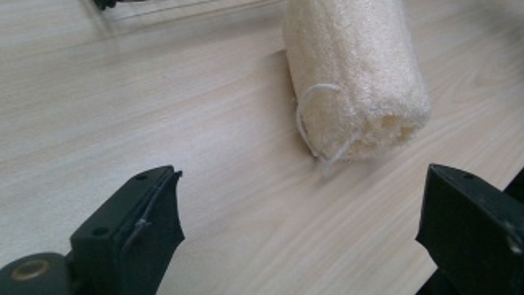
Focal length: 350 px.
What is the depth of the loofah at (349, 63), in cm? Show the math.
Physical size ≈ 5.8 cm
Edges: (290, 73), (413, 53)
Apparent size = √((413 - 290)² + (73 - 53)²) = 125 px
Depth = focal length · physical size / apparent size = 350 · 5.8 / 125 = 16.2 cm
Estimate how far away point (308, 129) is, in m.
0.17
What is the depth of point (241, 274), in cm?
15.1
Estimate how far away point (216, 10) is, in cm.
20.8
